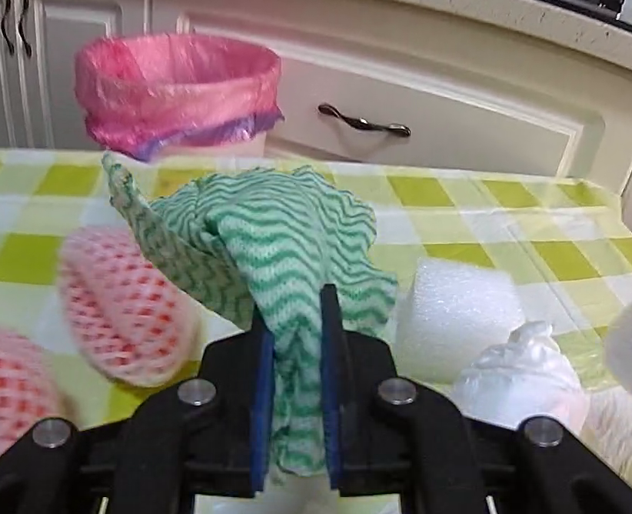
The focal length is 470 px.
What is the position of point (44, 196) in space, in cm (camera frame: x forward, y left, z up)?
(36.8, 24.0, 4.6)

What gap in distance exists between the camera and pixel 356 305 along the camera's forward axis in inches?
4.88

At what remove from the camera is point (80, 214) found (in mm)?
358

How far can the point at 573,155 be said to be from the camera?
53.1cm

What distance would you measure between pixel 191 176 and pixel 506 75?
0.383 m

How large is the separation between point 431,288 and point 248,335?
18.2 centimetres

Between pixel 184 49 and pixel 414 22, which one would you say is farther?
pixel 184 49

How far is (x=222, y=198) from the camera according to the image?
126 mm

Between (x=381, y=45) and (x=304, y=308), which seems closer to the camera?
(x=304, y=308)

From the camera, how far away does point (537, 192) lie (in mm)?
495

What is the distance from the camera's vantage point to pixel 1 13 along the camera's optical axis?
0.761 m

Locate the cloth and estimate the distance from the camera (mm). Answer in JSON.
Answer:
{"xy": [293, 248], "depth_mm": 115}

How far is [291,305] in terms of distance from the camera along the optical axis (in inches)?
4.25

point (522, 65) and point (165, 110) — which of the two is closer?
point (165, 110)

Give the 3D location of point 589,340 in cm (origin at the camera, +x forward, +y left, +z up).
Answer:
(31.7, -20.8, -7.1)

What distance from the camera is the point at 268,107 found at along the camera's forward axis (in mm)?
524

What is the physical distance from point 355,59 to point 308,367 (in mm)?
547

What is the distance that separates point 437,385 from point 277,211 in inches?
7.77
